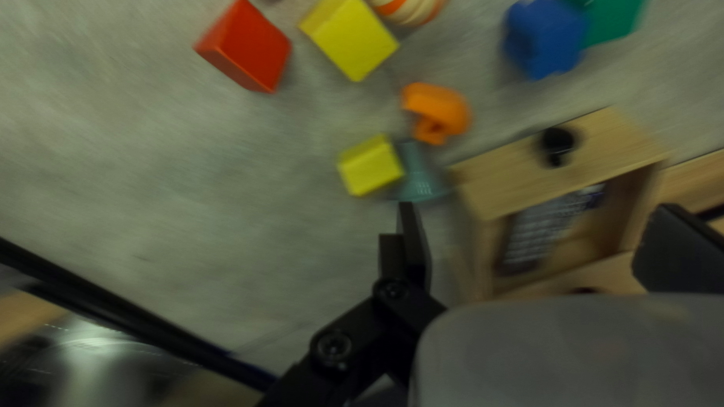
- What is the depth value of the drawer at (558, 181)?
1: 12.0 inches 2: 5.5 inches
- 1
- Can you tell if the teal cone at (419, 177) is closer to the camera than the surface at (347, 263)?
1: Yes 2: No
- 1
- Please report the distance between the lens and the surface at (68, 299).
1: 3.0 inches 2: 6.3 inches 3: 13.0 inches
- 3
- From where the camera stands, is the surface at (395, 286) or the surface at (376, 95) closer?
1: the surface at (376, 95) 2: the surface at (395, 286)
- 2
